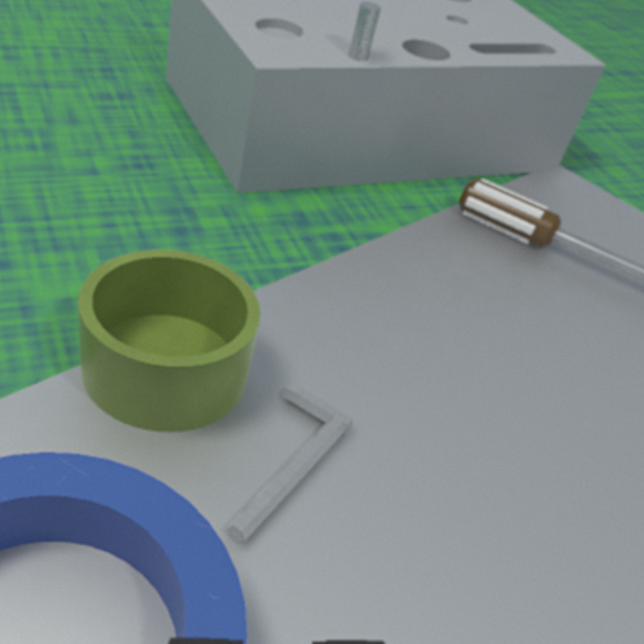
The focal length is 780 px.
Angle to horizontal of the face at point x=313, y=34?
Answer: 0 degrees
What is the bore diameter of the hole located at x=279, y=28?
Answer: 2.5 cm
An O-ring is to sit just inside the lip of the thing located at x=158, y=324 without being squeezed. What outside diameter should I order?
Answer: 5.6 cm
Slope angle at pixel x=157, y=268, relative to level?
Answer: 90 degrees
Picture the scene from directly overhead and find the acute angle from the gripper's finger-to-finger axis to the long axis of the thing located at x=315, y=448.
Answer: 54 degrees
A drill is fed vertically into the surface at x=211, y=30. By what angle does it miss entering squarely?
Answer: 90 degrees
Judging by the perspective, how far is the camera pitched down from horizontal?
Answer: 39 degrees
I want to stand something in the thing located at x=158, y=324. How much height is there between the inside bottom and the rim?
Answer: 2.9 cm
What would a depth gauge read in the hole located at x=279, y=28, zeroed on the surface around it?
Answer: 0.5 cm
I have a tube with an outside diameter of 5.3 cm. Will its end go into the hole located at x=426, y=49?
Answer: no
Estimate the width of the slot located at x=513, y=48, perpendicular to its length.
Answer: 1.4 cm
